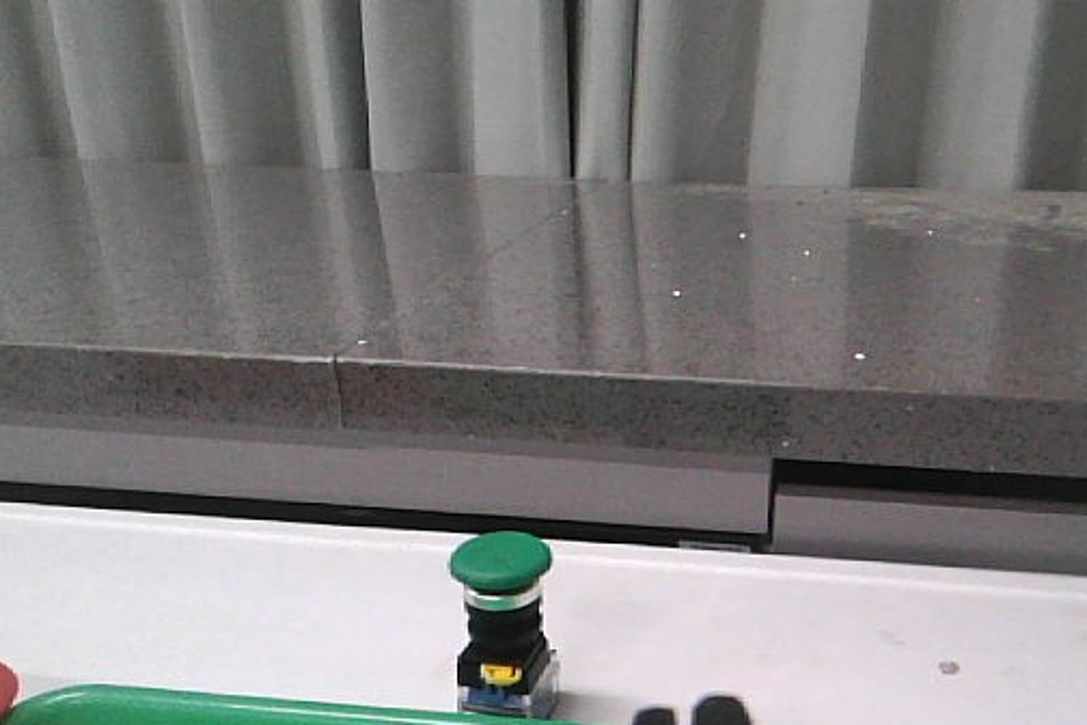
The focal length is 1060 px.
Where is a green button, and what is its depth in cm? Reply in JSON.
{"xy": [497, 562], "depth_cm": 39.1}
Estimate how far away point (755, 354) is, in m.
0.55
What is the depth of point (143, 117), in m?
1.04
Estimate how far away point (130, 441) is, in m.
0.59
